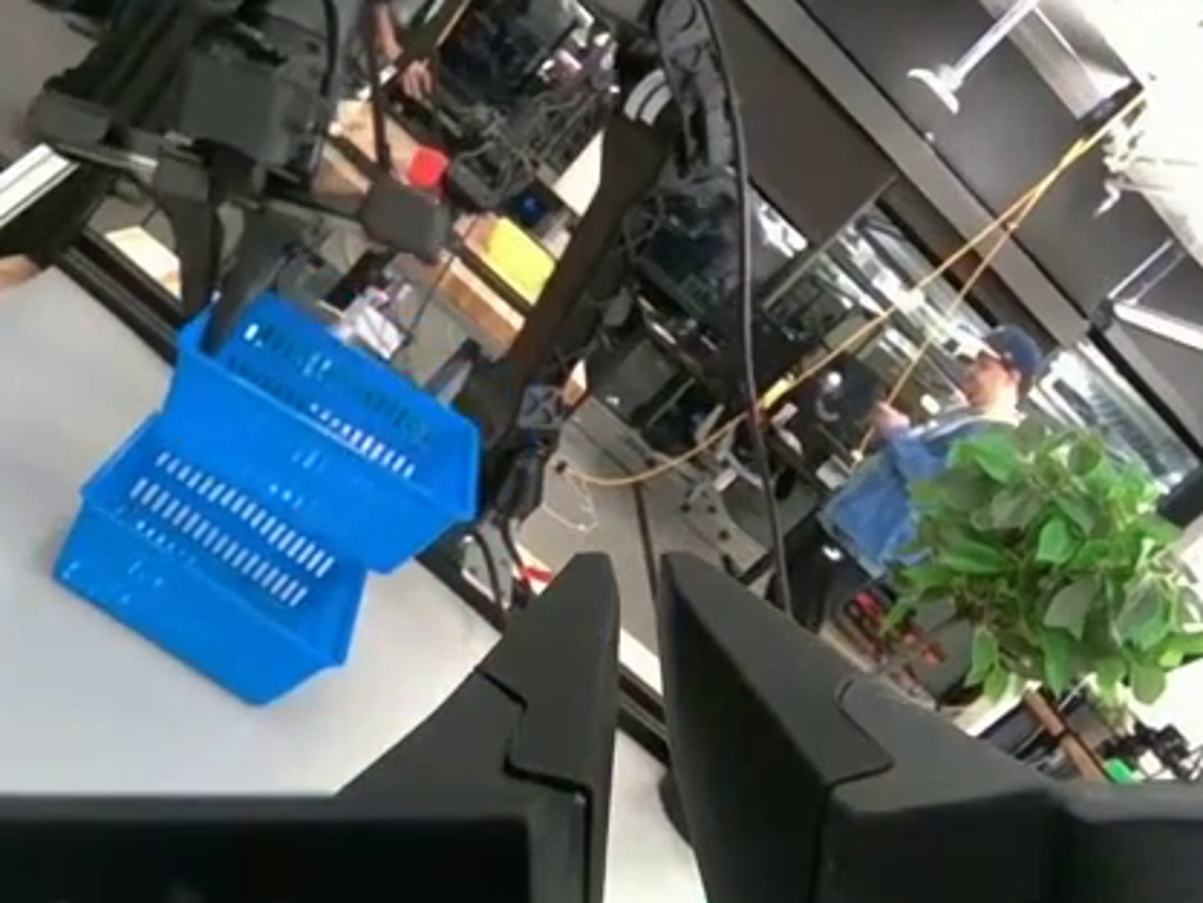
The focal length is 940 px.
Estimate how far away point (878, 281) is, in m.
4.41
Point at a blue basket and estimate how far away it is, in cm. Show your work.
Location: (258, 627)
Edges: (87, 485), (338, 665)
Size in the image = √((338 − 87)² + (665 − 485)²) = 309 px
Physical size ≈ 14.9 cm
Depth = focal length × physical size / size in the image = 940 × 14.9 / 309 = 45.3 cm
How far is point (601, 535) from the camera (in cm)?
382.1
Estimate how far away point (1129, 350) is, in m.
4.25
